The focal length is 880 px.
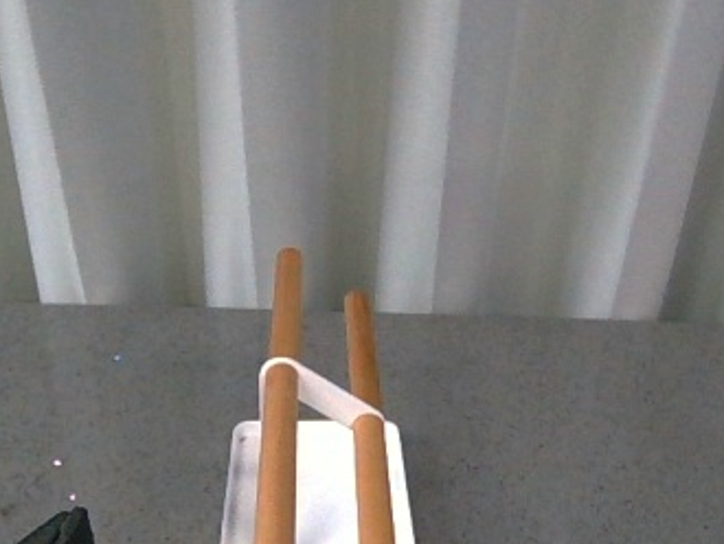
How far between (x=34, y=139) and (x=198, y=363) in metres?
0.202

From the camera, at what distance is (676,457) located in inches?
22.53

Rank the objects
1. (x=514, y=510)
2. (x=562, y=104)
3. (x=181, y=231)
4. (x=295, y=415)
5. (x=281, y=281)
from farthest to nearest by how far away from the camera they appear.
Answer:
(x=181, y=231)
(x=562, y=104)
(x=514, y=510)
(x=281, y=281)
(x=295, y=415)

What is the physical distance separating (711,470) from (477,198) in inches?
10.66

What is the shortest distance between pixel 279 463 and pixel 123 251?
0.434m

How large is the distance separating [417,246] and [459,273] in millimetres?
46

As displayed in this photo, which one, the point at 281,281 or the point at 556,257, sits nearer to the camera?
the point at 281,281

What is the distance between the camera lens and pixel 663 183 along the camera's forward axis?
690 millimetres

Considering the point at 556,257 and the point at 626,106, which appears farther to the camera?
the point at 556,257

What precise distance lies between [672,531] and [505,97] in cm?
33.4

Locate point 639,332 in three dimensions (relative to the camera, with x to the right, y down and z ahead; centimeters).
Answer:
(23.2, 5.1, 73.1)

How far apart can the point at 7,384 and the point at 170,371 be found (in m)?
0.113

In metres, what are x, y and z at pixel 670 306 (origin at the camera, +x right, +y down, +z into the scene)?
(0.276, 0.031, 0.784)

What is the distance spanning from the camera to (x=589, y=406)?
62.4 cm

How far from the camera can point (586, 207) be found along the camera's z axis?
724mm

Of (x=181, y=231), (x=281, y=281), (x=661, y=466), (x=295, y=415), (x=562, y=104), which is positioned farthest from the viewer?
(x=181, y=231)

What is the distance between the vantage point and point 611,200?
2.322 feet

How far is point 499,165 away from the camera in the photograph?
2.283ft

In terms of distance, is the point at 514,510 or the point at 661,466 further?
the point at 661,466

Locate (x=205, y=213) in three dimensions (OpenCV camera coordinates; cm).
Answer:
(-12.5, -4.5, 71.0)

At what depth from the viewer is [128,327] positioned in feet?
2.293

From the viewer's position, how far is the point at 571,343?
71.0cm

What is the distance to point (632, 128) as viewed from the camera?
0.672 metres
